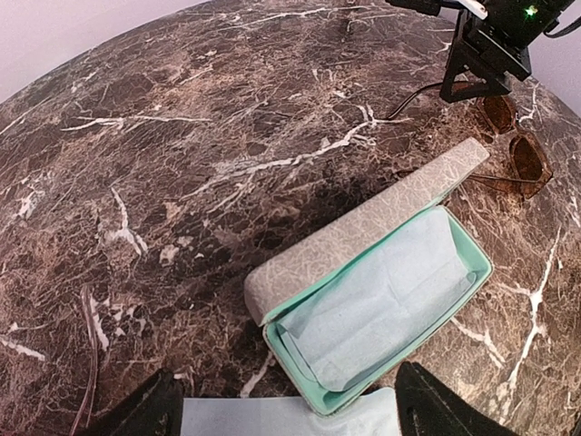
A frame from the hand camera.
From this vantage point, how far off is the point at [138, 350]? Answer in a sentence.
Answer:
In camera coordinates, the point at [138, 350] has a depth of 170mm.
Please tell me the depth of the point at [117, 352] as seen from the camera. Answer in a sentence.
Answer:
Seen from the camera, the point at [117, 352] lies at a depth of 168mm.
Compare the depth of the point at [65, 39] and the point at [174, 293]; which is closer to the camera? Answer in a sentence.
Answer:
When the point at [65, 39] and the point at [174, 293] are compared by distance to the camera, the closer is the point at [174, 293].
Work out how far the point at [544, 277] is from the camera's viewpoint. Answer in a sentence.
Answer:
Seen from the camera, the point at [544, 277] lies at a depth of 202mm.
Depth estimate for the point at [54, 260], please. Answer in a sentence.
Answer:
The distance between the lens and the point at [54, 260] is 195mm.
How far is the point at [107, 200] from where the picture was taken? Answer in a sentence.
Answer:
From where the picture was taken, the point at [107, 200] is about 224mm away.
